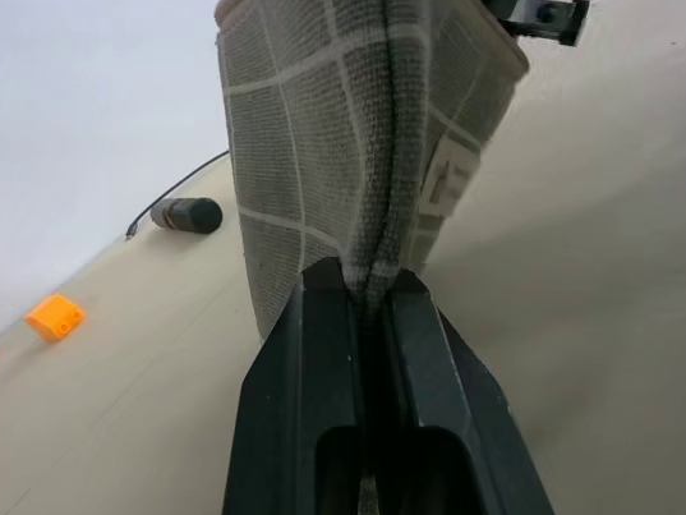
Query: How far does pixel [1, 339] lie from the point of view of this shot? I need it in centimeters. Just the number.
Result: 55.7
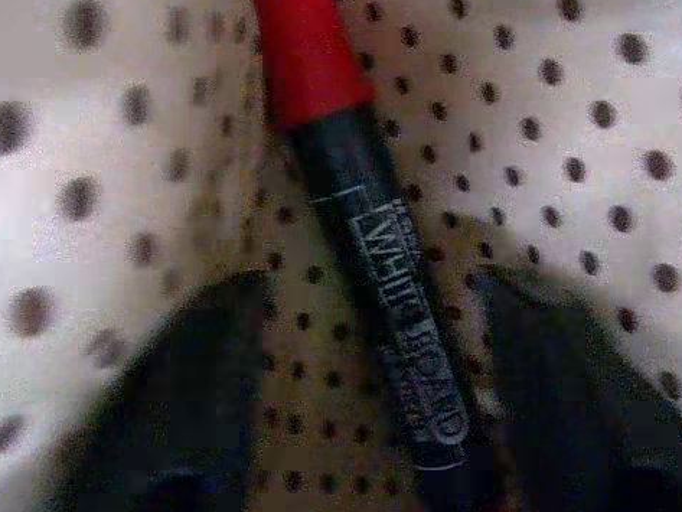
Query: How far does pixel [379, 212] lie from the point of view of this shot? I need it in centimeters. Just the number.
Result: 11.3
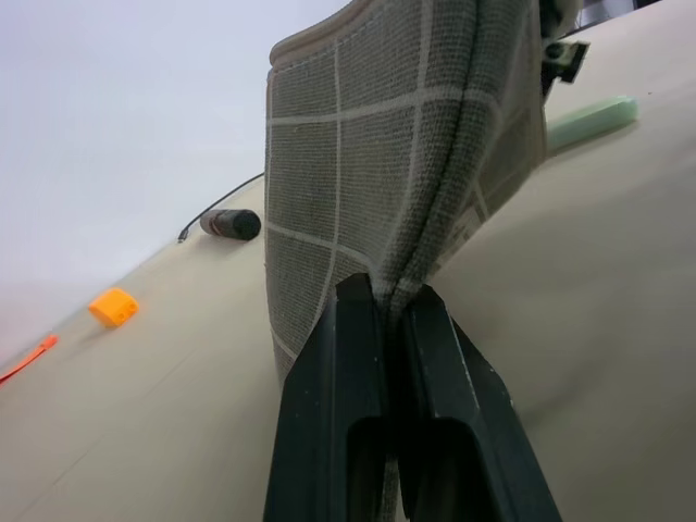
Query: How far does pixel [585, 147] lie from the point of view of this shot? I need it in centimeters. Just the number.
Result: 27.2
